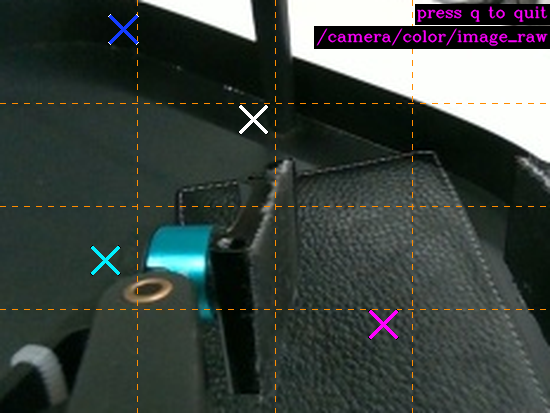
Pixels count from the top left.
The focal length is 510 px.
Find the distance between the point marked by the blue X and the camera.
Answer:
23.4 centimeters.
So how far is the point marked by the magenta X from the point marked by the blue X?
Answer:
16.9 centimeters.
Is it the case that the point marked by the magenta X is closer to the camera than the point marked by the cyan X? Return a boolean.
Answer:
True
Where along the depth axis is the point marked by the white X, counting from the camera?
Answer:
21.3 centimeters.
